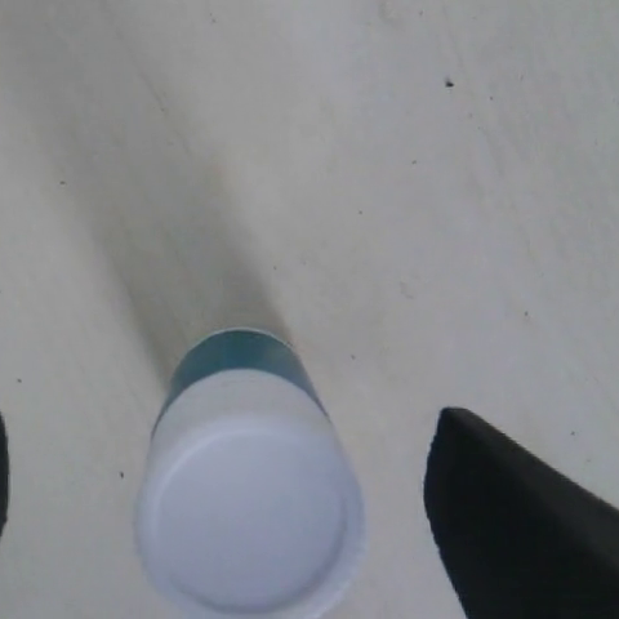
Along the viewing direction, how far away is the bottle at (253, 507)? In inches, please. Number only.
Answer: 4
